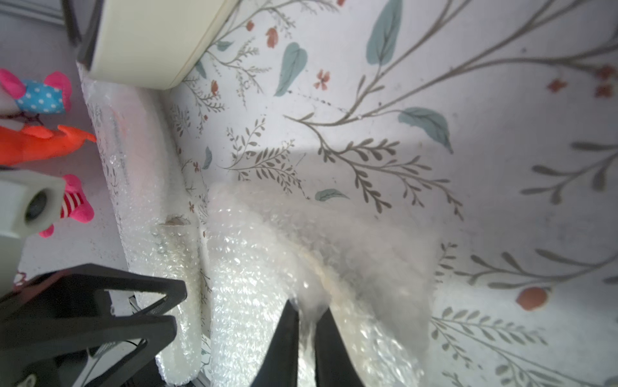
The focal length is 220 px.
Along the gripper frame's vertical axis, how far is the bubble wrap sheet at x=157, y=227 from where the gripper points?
Down: 6.3cm.
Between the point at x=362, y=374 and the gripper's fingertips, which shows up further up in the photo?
The gripper's fingertips.
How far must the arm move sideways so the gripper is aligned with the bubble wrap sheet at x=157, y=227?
Left: 17.7cm.
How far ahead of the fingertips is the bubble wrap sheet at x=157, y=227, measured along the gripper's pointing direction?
14.4cm.
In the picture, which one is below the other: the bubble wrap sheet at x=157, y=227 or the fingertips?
The fingertips.
